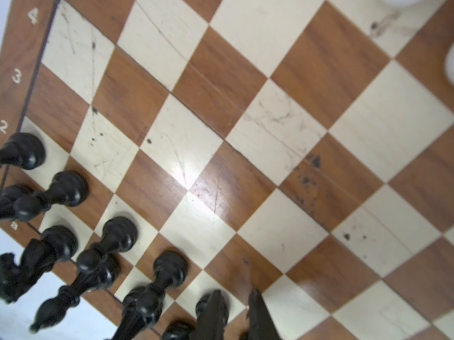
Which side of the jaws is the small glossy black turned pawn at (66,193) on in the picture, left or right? left
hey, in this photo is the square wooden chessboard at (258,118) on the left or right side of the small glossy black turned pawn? right
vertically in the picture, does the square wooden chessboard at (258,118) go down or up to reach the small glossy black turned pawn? down
